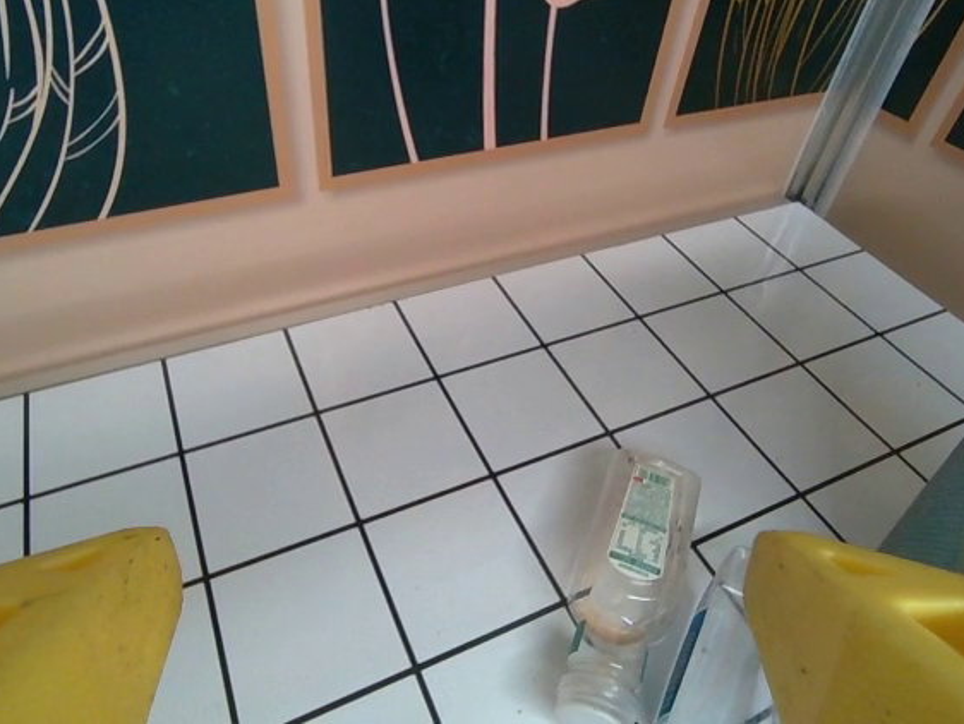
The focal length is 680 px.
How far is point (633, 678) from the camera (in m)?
0.352
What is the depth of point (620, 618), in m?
0.370
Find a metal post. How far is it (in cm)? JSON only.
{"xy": [868, 57], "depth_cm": 70.1}
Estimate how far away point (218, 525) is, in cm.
44.4
